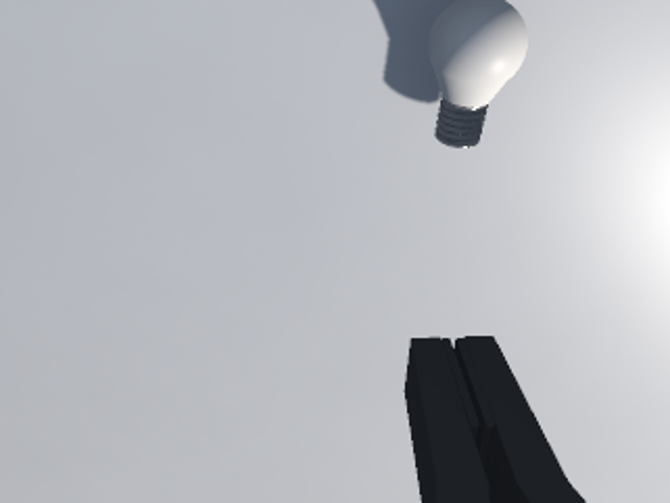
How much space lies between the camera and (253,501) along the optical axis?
1.180ft

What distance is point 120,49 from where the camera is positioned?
0.21 m

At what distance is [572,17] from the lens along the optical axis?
0.732ft

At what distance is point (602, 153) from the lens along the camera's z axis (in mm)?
254
